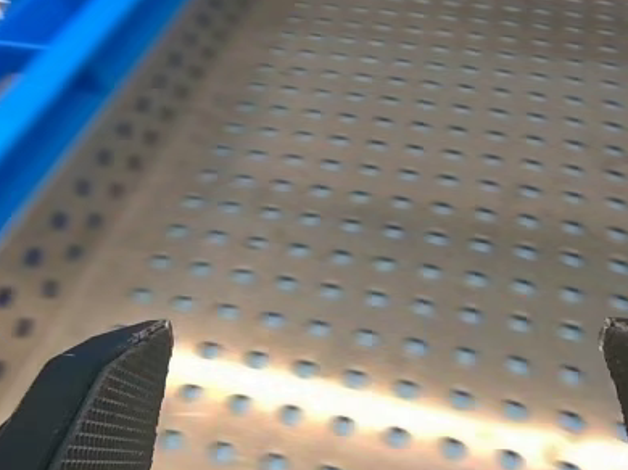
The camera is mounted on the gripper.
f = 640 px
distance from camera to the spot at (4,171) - 196 millimeters
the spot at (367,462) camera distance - 189 millimeters
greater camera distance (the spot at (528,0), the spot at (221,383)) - the spot at (528,0)
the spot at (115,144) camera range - 248 millimeters
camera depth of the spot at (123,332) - 90 millimeters
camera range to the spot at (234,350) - 217 millimeters
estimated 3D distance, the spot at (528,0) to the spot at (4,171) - 308 millimeters
